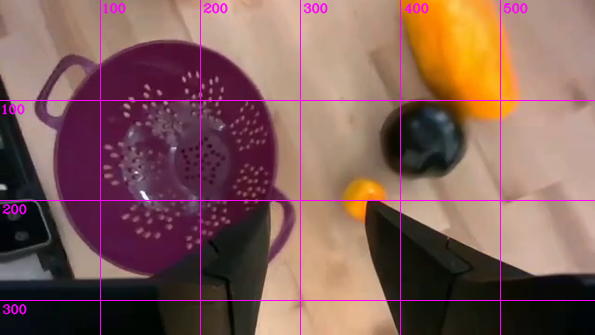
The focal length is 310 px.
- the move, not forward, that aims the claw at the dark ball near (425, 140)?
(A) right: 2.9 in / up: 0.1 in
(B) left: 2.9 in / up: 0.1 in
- A
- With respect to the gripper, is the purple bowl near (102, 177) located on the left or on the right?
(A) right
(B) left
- B
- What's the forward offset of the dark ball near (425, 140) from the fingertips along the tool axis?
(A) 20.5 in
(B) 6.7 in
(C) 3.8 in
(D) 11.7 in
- C
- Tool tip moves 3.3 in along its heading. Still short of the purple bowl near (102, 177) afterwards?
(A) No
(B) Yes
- B
